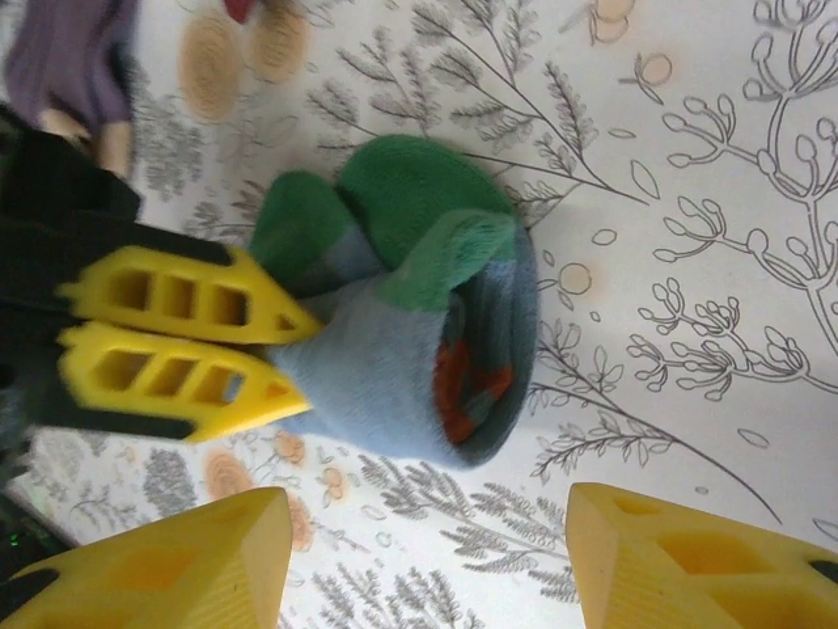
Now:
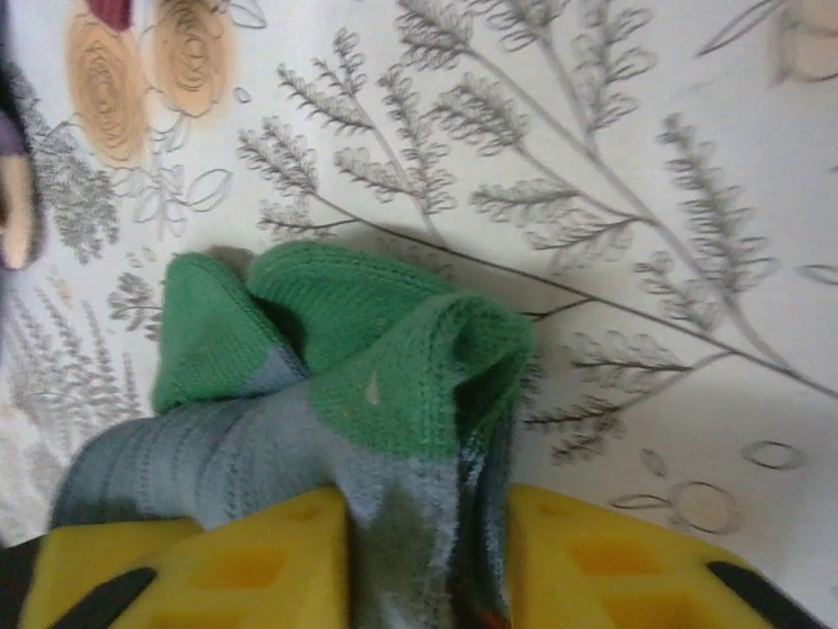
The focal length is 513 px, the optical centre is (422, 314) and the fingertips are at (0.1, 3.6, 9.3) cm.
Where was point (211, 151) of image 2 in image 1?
[284, 105]
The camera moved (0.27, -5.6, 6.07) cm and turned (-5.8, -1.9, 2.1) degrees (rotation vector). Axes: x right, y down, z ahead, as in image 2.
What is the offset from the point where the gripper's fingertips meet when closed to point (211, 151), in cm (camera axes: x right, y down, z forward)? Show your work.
Same point in image 1: (284, 105)
Lens distortion: small
Without the rotation = (284, 105) rotated by (5.8, 1.9, -2.1) degrees = (287, 49)
Disparity in y = 49 - 151 = -102 px
Pixels from centre = 49 - 314 = -265 px
Depth = (focal length * move down - pixels from centre * move ahead) / disparity = (513 * (-5.6) - (-265) * 6.07) / (-102) = (-2872.8 - (-1608.55)) / (-102) = -1264.25 / (-102) = 12.4 cm
Right of the camera = (x - centre x) * depth / focal length = (211 - 422) * 12.4 / 513 = -5.1 cm
Down from the camera = (y - centre y) * depth / focal length = (151 - 314) * 12.4 / 513 = -3.9 cm
From the fingertips = (right, down, depth) - fingertips = (-5.1, -3.9, 12.4) - (0.1, 3.6, 9.3) = (-5.2, -7.5, 3.1) cm
Between the fingers? no
